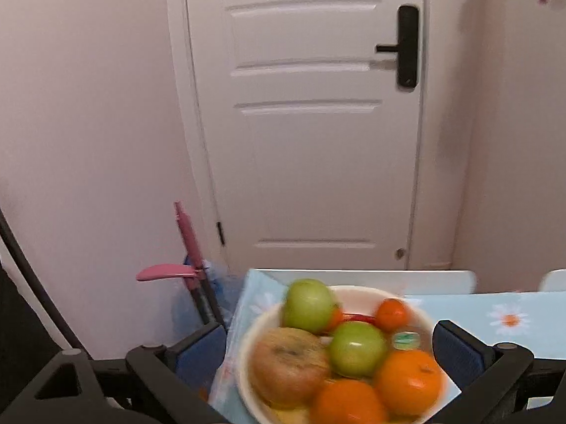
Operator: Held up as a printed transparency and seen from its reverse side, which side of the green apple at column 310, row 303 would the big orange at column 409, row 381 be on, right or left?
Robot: left
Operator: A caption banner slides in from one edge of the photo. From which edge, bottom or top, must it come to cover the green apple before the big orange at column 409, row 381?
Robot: top
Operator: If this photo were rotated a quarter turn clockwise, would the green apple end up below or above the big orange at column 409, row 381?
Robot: above
